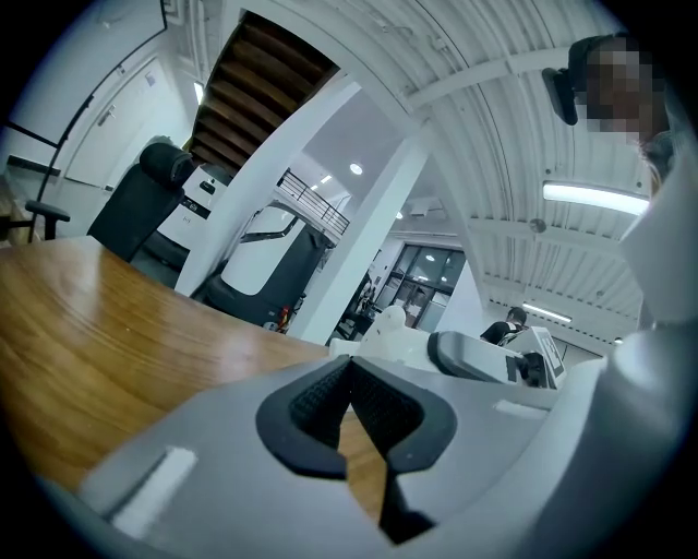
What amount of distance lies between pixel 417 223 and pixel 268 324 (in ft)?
24.777

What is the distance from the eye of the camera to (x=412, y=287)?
7.120 metres

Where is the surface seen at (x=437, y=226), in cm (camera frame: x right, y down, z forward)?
(386.3, -220.8, 645.3)

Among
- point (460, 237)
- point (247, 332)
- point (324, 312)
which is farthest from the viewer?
point (460, 237)

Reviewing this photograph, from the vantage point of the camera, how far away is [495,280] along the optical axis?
3142mm

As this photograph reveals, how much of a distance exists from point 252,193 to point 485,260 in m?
4.139

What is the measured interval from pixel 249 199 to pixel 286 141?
0.624 meters

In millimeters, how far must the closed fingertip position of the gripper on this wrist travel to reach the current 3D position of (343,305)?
1029

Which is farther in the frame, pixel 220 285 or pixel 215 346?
pixel 220 285

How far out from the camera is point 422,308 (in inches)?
255.85

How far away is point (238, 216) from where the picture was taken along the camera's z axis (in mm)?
1312

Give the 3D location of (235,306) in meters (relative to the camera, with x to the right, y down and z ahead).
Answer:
(-0.881, 0.224, 1.126)

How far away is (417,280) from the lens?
7100 mm

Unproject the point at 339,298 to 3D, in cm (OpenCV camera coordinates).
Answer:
(-5.9, 14.3, 110.6)

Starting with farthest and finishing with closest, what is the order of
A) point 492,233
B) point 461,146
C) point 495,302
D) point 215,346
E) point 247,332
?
point 495,302 > point 492,233 > point 461,146 > point 247,332 > point 215,346

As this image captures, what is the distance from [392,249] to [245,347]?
25.888ft

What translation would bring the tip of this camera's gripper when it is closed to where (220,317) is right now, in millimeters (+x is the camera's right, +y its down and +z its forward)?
(-380, 62, 294)

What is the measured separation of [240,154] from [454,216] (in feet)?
10.612

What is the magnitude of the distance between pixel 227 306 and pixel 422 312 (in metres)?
6.802

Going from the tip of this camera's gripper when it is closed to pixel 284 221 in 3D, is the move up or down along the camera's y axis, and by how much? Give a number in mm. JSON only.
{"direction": "up", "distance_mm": 507}

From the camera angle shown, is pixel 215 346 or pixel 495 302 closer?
pixel 215 346

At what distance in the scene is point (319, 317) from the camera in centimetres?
105.6

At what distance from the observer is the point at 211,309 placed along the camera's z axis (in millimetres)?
401

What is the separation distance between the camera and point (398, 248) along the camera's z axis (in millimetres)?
7587

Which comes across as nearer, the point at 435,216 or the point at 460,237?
the point at 460,237

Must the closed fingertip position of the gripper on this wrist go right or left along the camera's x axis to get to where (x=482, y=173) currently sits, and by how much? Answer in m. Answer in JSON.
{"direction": "right", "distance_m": 1.568}

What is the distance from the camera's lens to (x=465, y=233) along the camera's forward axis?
2.275 metres
